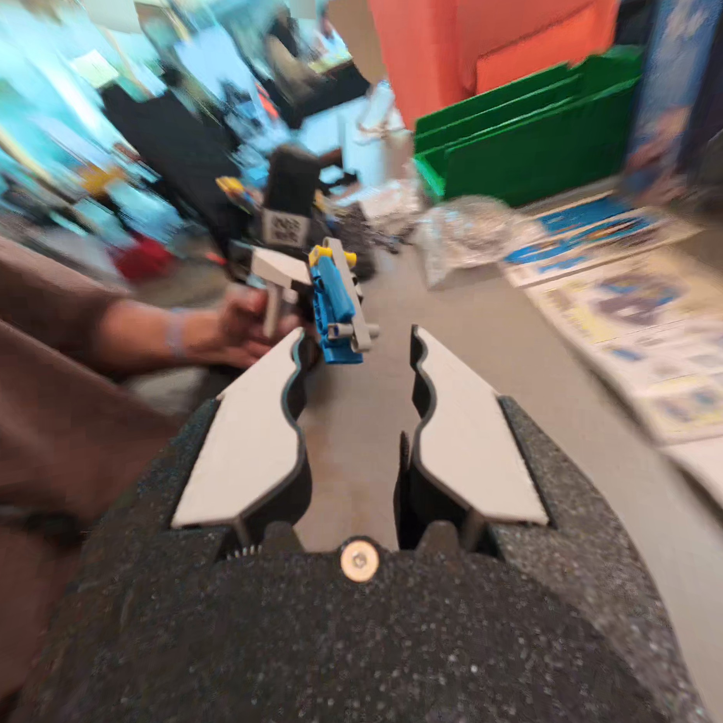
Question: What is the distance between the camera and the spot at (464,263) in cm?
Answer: 34.7

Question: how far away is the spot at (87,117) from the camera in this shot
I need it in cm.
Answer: 380.9

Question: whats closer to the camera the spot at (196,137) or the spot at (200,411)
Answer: spot at (200,411)

